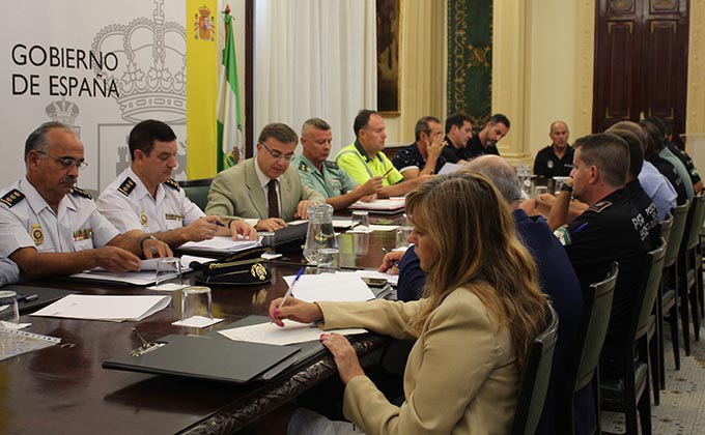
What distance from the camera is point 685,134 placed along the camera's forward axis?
10.7m

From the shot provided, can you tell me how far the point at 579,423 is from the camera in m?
2.33

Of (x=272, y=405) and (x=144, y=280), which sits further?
(x=144, y=280)

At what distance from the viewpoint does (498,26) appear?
1043cm

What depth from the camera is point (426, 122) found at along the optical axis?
732 centimetres

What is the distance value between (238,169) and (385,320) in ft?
8.73

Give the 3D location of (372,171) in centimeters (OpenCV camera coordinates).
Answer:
(16, -36, 641)

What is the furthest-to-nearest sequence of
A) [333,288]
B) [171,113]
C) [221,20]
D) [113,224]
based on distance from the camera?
[221,20]
[171,113]
[113,224]
[333,288]

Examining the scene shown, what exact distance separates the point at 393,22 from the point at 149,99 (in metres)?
4.96

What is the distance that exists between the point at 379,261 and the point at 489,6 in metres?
8.16

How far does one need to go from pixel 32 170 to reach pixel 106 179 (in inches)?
62.4

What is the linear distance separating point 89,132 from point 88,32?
0.55 meters

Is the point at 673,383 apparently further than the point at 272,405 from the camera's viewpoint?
Yes

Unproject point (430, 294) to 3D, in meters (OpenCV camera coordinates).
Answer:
(0.18, 0.17, 1.88)

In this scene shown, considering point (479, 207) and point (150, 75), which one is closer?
point (479, 207)

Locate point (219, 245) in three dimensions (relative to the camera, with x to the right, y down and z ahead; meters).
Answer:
(-0.56, 0.12, 3.49)

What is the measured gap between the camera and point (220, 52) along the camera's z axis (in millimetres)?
6469

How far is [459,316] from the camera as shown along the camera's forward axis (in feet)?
5.56

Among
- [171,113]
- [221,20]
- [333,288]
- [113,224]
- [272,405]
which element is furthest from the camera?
[221,20]

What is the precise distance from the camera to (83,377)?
1.80 meters

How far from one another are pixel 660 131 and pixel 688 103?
4105 millimetres

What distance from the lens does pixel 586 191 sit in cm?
356

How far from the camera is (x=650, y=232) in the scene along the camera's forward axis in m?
3.52
